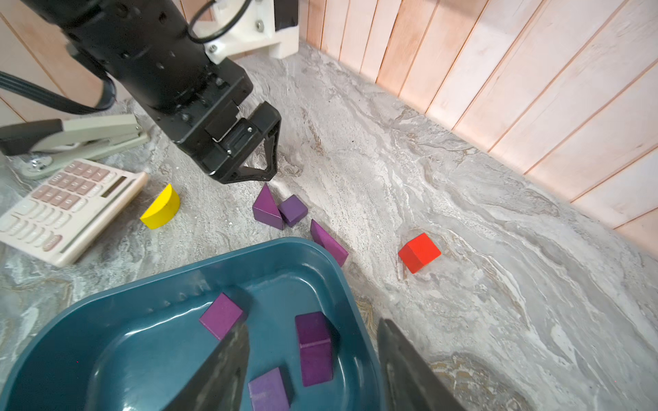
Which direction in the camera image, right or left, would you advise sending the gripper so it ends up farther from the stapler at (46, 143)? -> right
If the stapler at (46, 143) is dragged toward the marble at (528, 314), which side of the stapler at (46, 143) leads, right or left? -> right
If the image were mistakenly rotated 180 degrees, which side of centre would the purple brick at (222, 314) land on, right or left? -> right
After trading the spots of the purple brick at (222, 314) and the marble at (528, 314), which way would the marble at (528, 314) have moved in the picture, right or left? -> left
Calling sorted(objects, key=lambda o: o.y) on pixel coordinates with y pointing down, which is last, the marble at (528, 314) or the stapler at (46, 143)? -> the marble
